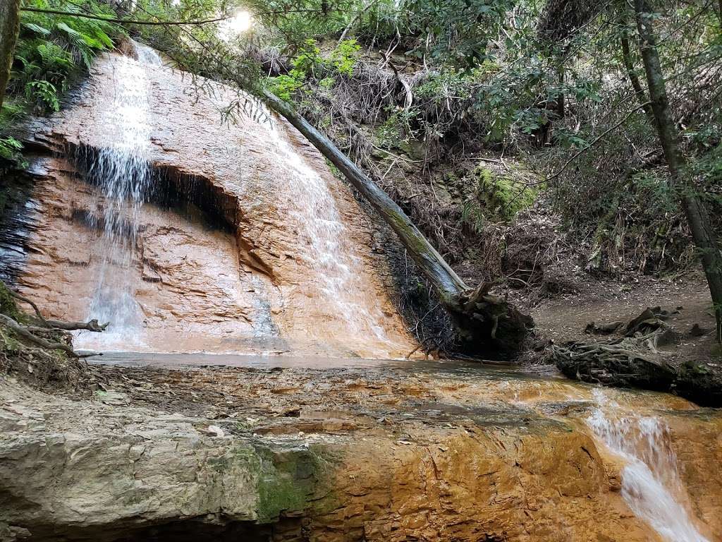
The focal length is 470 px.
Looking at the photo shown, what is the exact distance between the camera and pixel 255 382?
386cm

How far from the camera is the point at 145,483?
5.35ft

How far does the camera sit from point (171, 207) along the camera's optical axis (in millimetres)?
8766

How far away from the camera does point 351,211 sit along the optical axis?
10969 mm

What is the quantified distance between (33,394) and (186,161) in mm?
7738

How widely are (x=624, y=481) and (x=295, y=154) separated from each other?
10.1 meters

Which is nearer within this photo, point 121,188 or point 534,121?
point 534,121

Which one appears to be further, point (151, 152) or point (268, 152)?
point (268, 152)

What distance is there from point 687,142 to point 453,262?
5.27 metres

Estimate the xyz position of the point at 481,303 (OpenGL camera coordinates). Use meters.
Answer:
(1.88, -0.51, -7.35)

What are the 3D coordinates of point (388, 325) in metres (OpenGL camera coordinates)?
(0.52, -1.06, -9.11)

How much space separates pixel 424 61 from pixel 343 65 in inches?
123

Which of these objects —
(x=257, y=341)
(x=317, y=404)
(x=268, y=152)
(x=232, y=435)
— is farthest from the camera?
(x=268, y=152)

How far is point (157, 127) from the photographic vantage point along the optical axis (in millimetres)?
9438

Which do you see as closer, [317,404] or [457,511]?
[457,511]

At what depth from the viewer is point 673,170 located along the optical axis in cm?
505

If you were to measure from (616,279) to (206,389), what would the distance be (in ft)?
28.0

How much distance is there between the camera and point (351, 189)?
38.1ft

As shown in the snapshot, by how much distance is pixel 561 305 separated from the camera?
30.6 ft

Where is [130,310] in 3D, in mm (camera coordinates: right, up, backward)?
(-3584, -618, -7320)

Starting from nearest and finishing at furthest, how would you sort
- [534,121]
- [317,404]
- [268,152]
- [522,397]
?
[317,404]
[522,397]
[534,121]
[268,152]

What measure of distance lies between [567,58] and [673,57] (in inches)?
84.1

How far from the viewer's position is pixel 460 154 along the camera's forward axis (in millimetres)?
13398
